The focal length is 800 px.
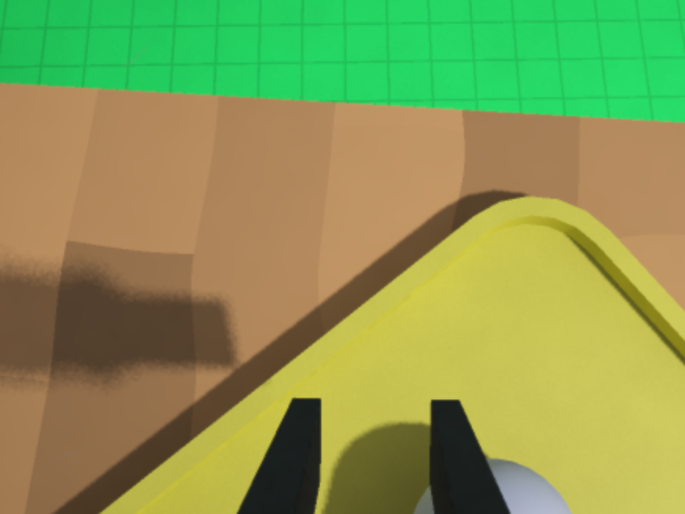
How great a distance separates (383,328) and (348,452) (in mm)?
33

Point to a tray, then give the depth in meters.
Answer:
[533,394], 0.210 meters

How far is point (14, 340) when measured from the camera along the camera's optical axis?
8.71 inches

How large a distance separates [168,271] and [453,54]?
106 millimetres

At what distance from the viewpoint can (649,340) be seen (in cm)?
21.2

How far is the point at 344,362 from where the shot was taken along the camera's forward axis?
0.701ft

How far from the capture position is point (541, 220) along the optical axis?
0.707 feet

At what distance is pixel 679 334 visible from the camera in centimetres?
20.4

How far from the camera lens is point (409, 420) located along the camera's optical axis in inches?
8.24

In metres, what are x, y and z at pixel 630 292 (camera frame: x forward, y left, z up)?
(0.212, -0.078, -0.010)

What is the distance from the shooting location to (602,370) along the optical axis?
0.21 m

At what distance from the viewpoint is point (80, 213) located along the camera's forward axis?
0.752 feet

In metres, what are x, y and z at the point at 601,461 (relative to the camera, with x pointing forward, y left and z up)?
(0.205, -0.066, -0.052)
